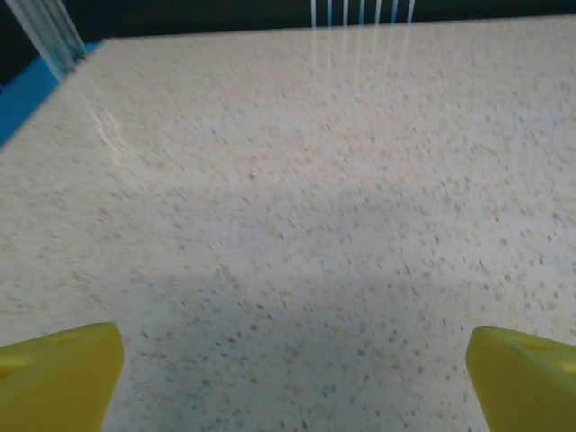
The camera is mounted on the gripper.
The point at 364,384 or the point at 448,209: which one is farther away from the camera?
The point at 448,209
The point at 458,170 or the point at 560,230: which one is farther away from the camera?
The point at 458,170
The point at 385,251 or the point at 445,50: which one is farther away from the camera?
The point at 445,50
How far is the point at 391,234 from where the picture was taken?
Around 20.6 centimetres
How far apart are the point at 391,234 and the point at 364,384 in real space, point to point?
Around 8.6 centimetres
